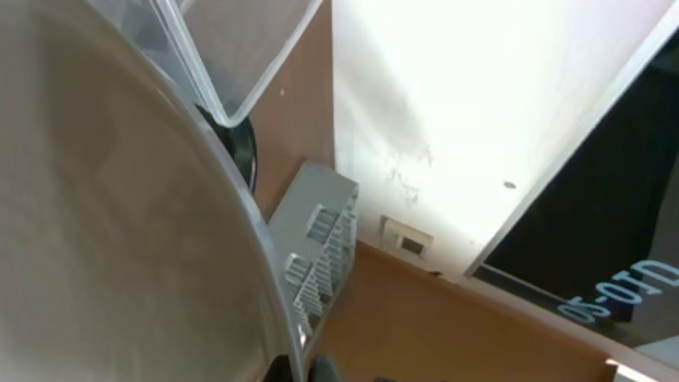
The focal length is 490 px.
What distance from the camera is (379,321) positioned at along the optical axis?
4.263 ft

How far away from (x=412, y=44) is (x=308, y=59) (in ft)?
0.463

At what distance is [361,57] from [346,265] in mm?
610

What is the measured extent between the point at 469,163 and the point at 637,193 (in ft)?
0.801

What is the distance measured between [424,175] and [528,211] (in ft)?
0.636

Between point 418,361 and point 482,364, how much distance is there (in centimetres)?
17.0

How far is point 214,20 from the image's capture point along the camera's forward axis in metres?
0.372

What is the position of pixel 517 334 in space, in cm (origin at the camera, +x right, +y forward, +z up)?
(47.4, 132.3, -38.5)

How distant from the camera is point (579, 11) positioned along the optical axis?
0.525m

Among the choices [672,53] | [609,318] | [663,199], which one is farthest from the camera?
[609,318]

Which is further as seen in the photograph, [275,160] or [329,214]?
[329,214]

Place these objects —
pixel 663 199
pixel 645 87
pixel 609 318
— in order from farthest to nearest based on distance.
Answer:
pixel 609 318
pixel 663 199
pixel 645 87

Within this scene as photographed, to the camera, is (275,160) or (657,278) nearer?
(275,160)

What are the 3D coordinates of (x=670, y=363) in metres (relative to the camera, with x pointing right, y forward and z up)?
(0.777, 1.176, -0.406)

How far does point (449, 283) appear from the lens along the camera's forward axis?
1363 millimetres

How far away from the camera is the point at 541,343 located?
1.320 metres

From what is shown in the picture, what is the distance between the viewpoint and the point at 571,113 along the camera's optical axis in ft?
2.119

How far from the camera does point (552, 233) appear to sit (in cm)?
92.4

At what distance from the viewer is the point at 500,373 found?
1.273m

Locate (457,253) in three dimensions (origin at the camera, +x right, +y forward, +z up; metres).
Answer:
(0.276, 1.166, -0.148)

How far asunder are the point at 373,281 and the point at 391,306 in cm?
8.1

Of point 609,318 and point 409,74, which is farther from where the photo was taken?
point 609,318

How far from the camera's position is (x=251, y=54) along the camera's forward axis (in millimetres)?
336
